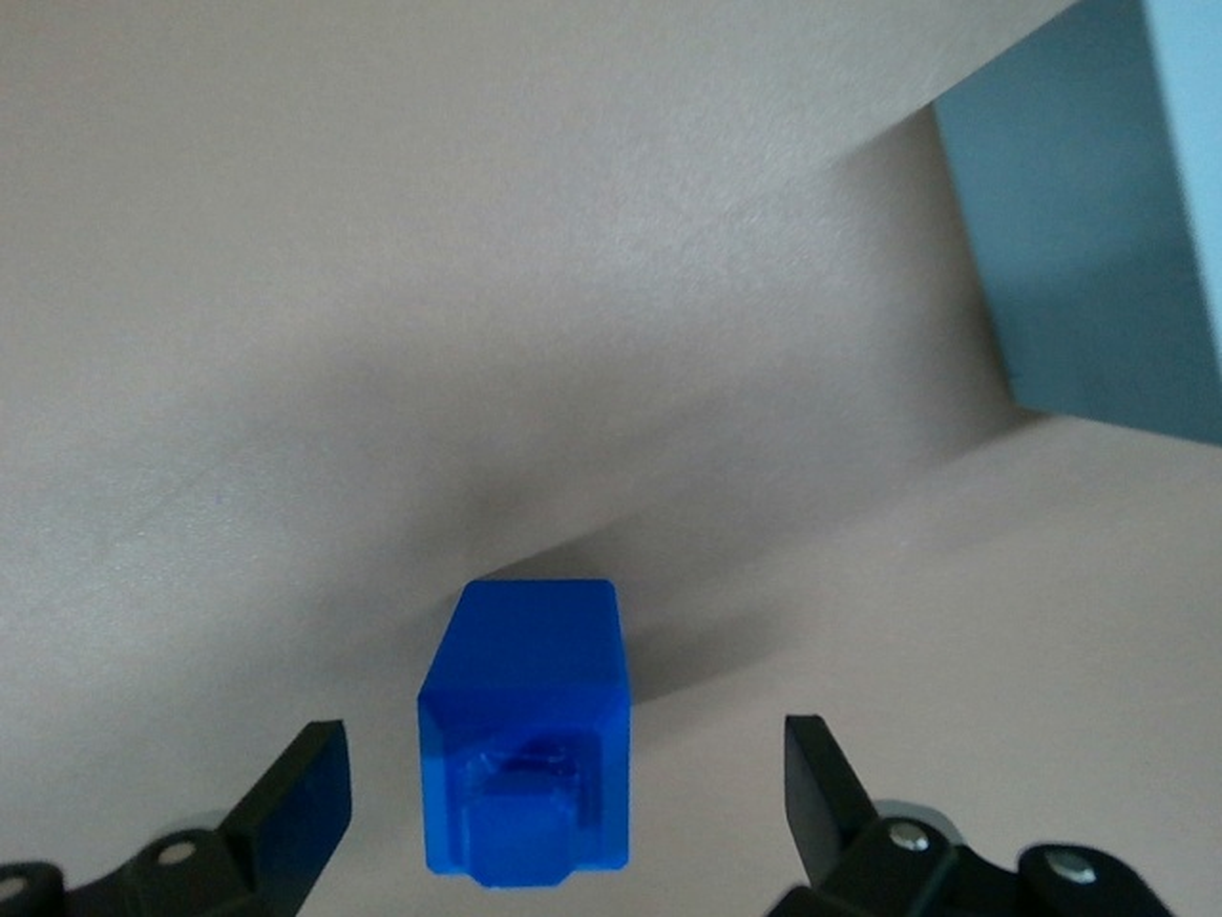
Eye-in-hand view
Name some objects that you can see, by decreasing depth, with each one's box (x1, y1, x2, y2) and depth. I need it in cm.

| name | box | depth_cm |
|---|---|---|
| blue plastic block | [418, 581, 630, 888] | 15.7 |
| blue plastic block | [936, 0, 1222, 443] | 14.9 |

